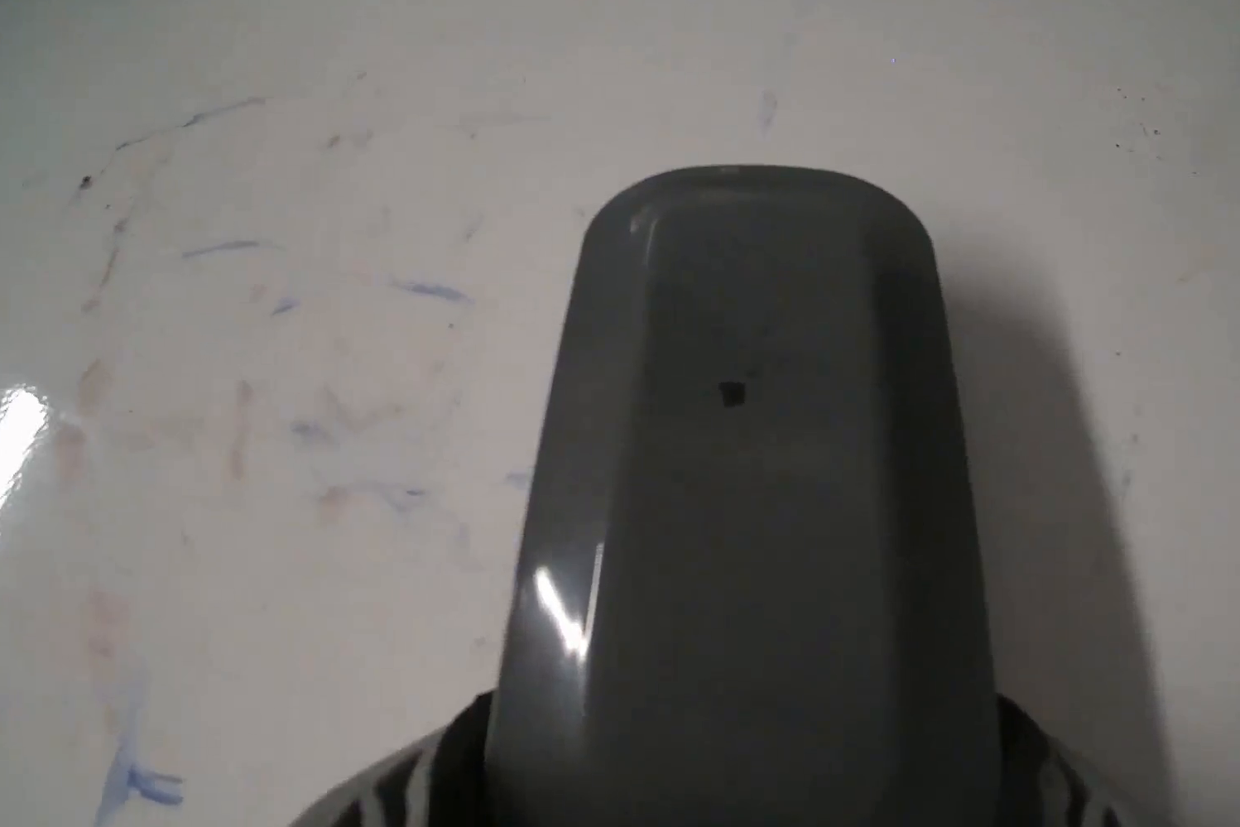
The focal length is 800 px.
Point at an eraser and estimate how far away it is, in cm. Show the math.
Position in the image: (737, 564)
Opposite edges: (517, 563), (981, 563)
Apparent size = 981 − 517 = 464 px
True size ≈ 6.0 cm
Distance = focal length × true size / apparent size = 800 × 6.0 / 464 = 10.3 cm
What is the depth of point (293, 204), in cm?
17.1
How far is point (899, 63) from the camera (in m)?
0.196
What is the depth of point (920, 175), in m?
0.175
